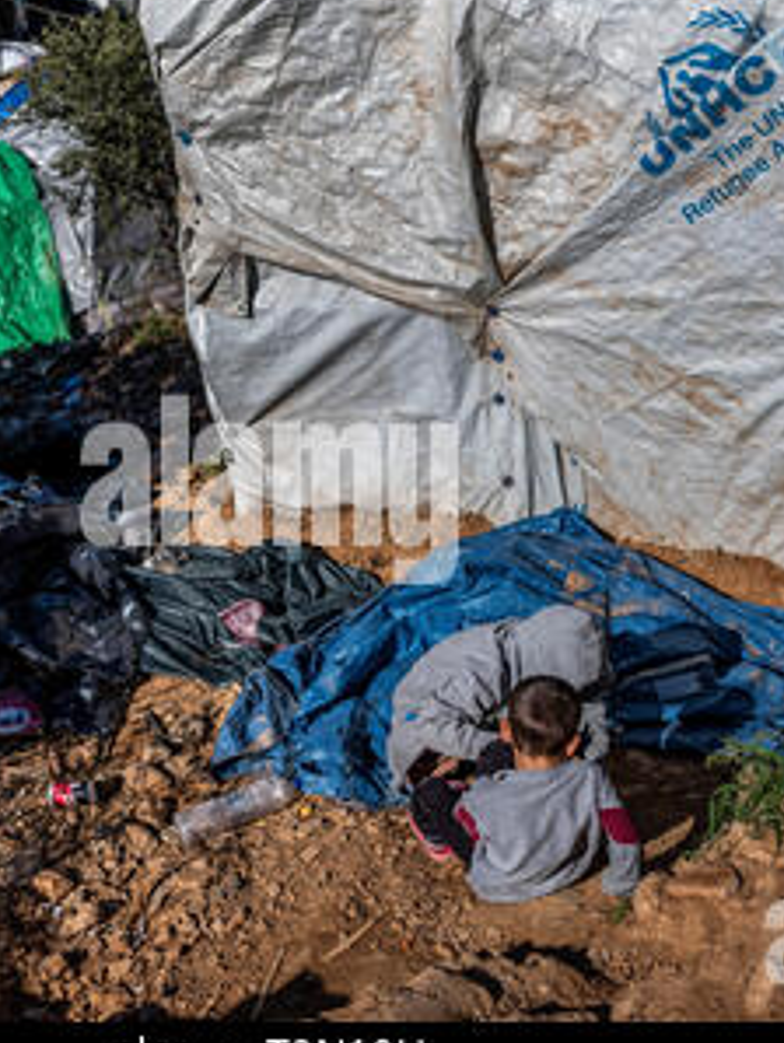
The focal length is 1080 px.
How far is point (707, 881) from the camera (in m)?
2.67
